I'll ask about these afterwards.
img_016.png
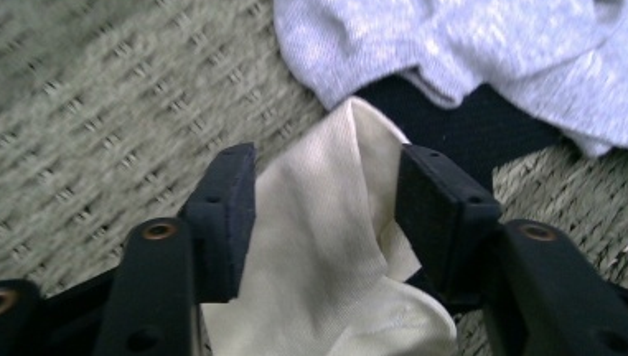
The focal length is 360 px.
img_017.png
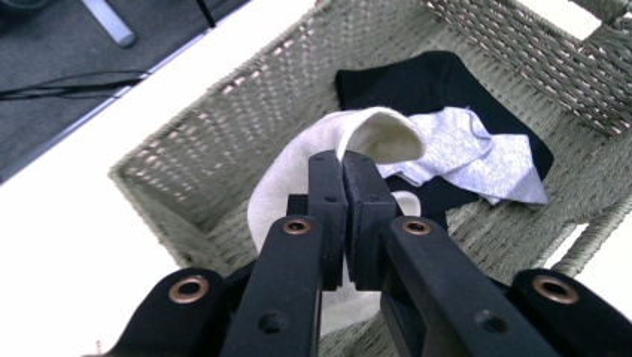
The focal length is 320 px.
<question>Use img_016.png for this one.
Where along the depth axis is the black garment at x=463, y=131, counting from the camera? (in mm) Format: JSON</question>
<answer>{"answer_mm": 147}</answer>
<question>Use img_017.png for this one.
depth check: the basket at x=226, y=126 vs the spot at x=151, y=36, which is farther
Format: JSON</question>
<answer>{"answer": "spot at x=151, y=36"}</answer>
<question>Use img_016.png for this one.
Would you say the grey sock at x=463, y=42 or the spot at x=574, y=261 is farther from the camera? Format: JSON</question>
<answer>{"answer": "grey sock at x=463, y=42"}</answer>
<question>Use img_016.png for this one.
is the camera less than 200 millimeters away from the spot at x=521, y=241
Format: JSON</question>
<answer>{"answer": true}</answer>
